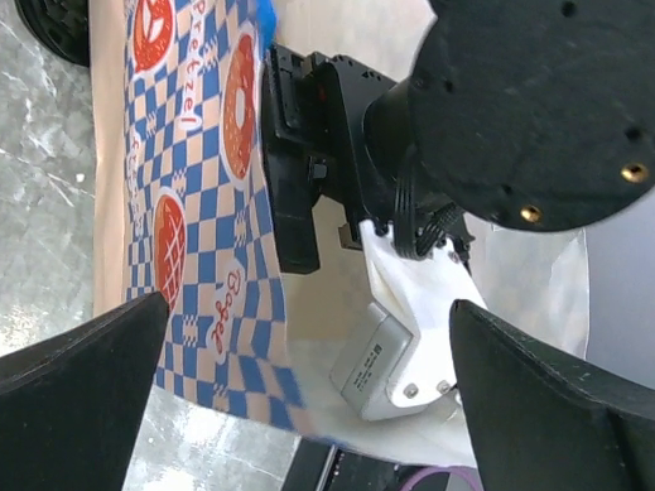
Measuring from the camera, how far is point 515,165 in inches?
4.10

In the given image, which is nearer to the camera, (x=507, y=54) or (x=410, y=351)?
(x=507, y=54)

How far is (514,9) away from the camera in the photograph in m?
0.092

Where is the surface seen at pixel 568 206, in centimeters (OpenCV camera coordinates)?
(5.0, -0.8, 10.1)

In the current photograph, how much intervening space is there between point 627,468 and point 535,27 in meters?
0.075

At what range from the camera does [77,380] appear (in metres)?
0.097

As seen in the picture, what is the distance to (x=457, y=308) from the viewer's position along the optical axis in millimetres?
141

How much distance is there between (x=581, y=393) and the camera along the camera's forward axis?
7.8 cm

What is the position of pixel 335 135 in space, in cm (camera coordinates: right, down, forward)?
(0.3, -4.6, 20.6)

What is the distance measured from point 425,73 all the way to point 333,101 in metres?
0.107

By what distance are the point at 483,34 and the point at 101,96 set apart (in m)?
0.357

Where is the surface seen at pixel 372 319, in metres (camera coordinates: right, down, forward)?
(0.017, 0.027, 0.182)

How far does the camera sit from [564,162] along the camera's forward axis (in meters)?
0.099

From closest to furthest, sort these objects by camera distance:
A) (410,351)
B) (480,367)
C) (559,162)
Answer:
(559,162) → (480,367) → (410,351)

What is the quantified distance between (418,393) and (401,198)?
0.072m

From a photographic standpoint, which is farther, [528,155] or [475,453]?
[475,453]

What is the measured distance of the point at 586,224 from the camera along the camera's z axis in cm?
10.1

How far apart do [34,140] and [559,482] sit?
40.6cm

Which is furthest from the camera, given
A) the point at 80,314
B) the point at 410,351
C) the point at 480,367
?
the point at 80,314

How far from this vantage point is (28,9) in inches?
14.35

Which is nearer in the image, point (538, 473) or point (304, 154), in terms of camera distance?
point (538, 473)

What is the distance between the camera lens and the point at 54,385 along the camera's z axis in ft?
0.290

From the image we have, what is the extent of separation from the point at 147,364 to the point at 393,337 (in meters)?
0.083
